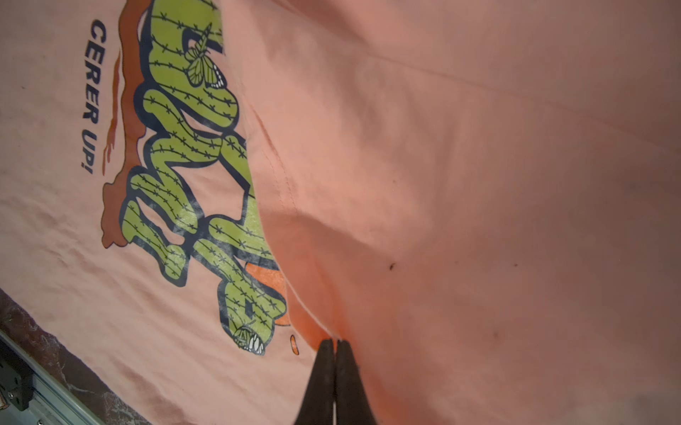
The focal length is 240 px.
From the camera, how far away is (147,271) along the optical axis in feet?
0.64

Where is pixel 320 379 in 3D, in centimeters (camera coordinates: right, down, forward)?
(-0.3, 4.6, 7.1)

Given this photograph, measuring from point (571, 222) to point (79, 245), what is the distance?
35.2cm

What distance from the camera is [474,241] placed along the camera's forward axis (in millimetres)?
113

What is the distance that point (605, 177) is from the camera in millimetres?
95

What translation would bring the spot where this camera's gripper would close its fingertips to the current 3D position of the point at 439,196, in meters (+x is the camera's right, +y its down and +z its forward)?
(0.052, -0.058, 0.019)

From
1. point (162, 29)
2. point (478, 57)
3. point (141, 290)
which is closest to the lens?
point (478, 57)

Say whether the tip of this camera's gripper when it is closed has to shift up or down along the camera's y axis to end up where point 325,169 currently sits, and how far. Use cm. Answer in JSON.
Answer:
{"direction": "up", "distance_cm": 7.2}

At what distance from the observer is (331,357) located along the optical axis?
0.08 meters

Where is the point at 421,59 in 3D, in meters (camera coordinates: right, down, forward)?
(0.039, -0.063, 0.104)

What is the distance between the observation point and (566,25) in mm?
89

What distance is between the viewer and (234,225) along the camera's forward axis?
15.7 cm

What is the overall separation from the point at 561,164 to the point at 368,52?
9.2cm

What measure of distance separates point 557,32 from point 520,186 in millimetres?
55

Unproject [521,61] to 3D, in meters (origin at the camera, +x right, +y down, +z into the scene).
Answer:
(0.075, -0.057, 0.095)

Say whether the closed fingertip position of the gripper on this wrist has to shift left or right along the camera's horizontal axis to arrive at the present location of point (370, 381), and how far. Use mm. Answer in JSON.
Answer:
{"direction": "right", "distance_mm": 23}

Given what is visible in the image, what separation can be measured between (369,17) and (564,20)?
0.07 m

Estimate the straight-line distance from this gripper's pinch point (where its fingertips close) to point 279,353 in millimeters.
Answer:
91

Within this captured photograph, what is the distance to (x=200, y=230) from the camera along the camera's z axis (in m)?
0.17

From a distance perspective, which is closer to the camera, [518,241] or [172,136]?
[518,241]

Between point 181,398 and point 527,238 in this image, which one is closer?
point 527,238

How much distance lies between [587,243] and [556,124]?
0.159ft

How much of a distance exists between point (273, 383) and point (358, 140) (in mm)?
169

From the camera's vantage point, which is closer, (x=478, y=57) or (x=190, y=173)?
(x=478, y=57)

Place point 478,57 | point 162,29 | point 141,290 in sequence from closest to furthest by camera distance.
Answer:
point 478,57
point 162,29
point 141,290

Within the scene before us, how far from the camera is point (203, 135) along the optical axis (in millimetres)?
150

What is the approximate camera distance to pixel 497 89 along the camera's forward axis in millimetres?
99
